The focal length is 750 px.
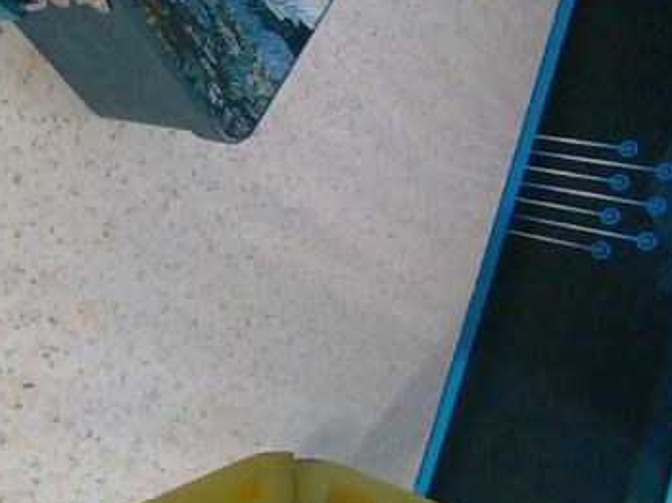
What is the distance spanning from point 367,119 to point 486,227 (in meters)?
0.273

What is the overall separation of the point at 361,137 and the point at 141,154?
0.654 ft

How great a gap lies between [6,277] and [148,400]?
0.374 feet

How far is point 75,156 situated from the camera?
0.306m

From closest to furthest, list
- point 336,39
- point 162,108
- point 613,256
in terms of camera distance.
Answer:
point 162,108 < point 336,39 < point 613,256

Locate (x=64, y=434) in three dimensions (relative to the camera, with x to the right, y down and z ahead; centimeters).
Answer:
(-12.3, 8.3, 33.3)

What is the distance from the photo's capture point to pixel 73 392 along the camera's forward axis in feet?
1.094

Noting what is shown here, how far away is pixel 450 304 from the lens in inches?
27.38

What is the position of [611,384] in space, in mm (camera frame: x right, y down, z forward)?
(258, 125, 726)

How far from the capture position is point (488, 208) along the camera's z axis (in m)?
0.730

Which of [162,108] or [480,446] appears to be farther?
[480,446]

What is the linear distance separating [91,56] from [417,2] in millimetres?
321

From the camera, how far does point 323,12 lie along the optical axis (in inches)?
12.00

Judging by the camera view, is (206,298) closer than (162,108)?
No

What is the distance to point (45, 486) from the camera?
330 millimetres

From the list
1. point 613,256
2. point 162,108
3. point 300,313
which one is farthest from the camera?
point 613,256

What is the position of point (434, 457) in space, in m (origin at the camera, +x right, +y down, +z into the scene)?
(0.099, 0.208, 0.771)

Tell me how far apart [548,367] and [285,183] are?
0.425 meters

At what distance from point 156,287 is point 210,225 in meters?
0.045

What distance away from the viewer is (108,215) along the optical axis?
12.90 inches

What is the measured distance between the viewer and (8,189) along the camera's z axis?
0.282 meters

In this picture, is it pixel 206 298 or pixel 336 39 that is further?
pixel 336 39

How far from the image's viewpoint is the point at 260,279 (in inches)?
17.20
